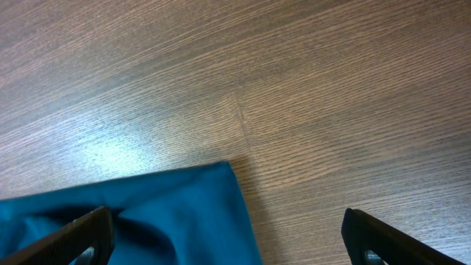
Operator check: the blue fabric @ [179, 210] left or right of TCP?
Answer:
left
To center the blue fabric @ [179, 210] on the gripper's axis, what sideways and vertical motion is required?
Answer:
2.1 inches to the left, 3.7 inches down
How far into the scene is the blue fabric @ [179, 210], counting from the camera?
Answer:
about 9.1 inches
